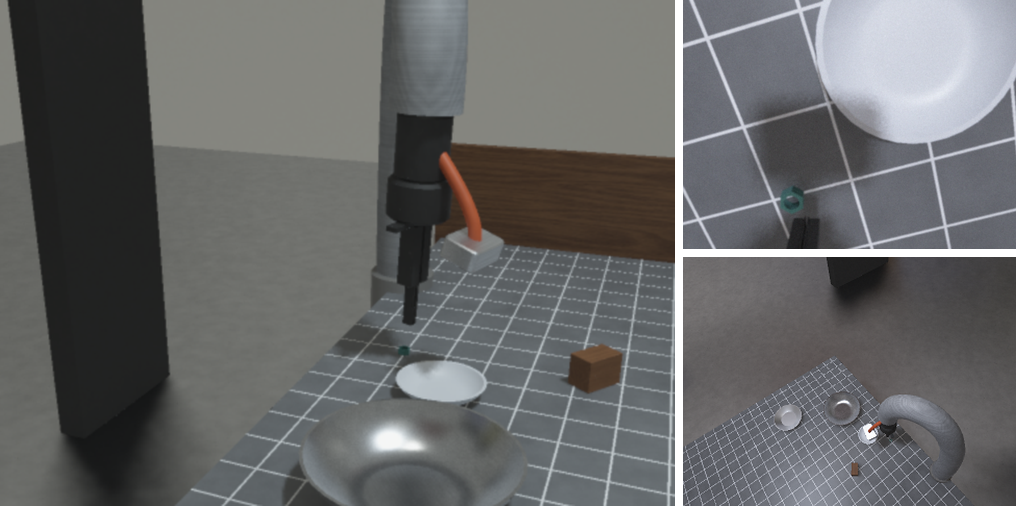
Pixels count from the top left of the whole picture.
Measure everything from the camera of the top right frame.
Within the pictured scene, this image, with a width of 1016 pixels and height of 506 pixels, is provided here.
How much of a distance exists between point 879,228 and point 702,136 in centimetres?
11.7

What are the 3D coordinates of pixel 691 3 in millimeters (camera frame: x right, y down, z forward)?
(-75, -57, 122)

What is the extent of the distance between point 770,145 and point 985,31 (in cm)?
12.3

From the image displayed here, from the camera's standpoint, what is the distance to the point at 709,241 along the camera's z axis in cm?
16.4

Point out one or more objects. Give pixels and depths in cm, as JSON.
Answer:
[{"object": "nut", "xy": [789, 204], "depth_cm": 15.6}, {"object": "bowl", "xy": [922, 43], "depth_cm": 13.0}]

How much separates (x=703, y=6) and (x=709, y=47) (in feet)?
0.062

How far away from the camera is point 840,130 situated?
0.146 metres

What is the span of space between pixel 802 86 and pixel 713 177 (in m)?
0.075

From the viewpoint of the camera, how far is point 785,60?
5.22 inches

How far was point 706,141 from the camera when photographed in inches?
5.65

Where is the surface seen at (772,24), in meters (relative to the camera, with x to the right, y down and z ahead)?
(-0.037, -0.049, 0.127)

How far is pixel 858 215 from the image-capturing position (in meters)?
0.164

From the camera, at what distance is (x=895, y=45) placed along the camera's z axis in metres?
0.130

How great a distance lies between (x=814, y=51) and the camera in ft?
0.434

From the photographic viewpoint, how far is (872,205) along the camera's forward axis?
16.2 cm
